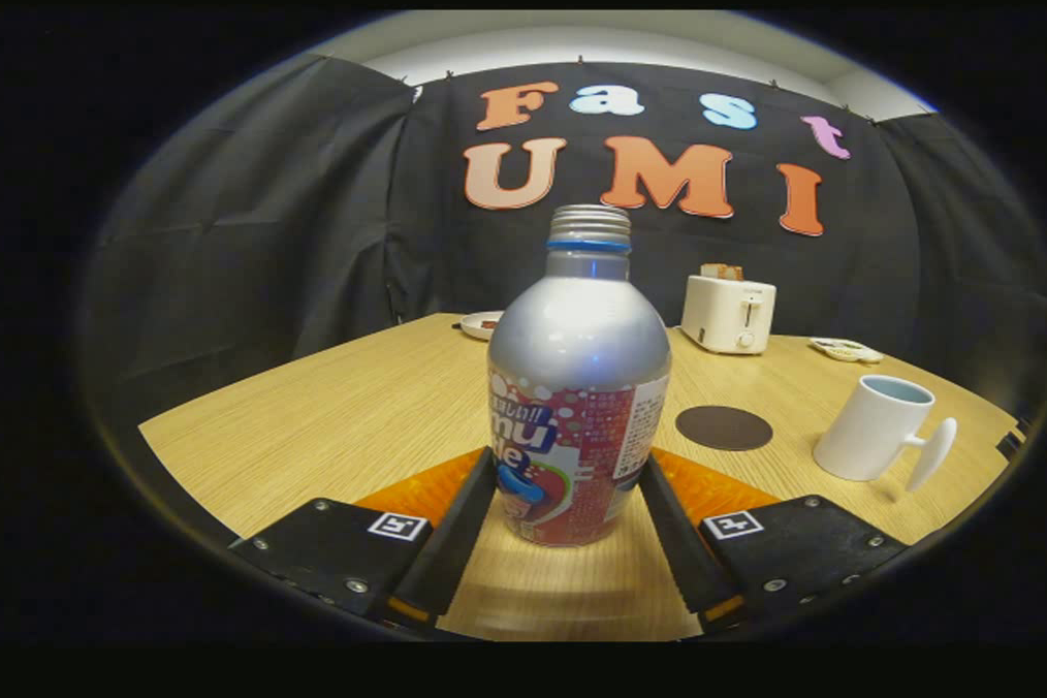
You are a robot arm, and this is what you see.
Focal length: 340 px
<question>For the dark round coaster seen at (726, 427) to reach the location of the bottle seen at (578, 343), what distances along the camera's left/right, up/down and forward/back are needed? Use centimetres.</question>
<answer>14.4 left, 8.8 up, 15.9 back</answer>
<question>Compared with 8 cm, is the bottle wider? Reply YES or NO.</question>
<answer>NO</answer>
